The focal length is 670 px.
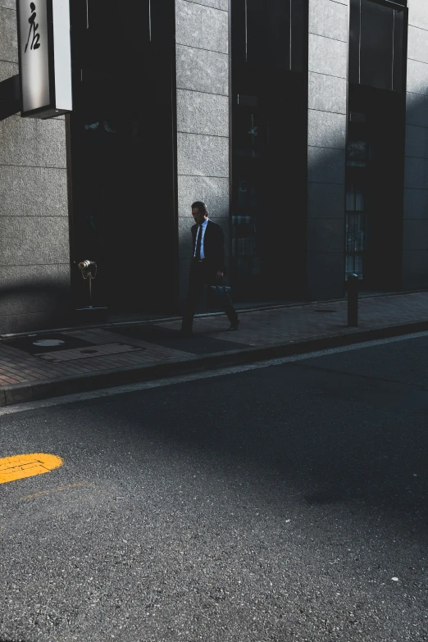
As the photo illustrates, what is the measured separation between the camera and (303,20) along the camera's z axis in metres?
14.2

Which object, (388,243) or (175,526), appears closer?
(175,526)

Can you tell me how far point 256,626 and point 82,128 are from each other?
10304 millimetres

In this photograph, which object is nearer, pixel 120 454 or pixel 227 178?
pixel 120 454

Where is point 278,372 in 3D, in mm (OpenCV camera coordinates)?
(808, 648, 8375)

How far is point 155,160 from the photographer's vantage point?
40.8ft

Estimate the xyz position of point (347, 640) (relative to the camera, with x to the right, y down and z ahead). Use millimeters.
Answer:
(568, 1364, 2846)

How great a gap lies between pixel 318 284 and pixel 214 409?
8.90 metres

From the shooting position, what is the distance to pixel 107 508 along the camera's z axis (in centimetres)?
417

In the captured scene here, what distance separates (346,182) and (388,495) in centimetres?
1346

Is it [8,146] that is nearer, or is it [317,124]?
[8,146]

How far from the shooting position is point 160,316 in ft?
40.9

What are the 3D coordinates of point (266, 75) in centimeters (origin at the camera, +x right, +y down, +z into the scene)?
(111, -515, 1402)

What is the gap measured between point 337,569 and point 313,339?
6707 mm

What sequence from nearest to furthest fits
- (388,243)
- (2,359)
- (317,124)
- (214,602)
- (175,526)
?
(214,602) < (175,526) < (2,359) < (317,124) < (388,243)

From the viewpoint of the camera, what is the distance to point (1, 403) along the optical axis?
22.7ft

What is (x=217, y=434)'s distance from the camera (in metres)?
5.74

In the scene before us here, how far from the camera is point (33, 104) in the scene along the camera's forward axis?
31.5ft

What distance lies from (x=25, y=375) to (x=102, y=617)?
16.3ft

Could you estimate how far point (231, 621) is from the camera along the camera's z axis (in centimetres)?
297

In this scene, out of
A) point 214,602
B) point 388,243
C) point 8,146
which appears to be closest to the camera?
point 214,602

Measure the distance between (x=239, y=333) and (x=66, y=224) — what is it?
332cm

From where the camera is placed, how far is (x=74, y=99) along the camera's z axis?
37.6 ft
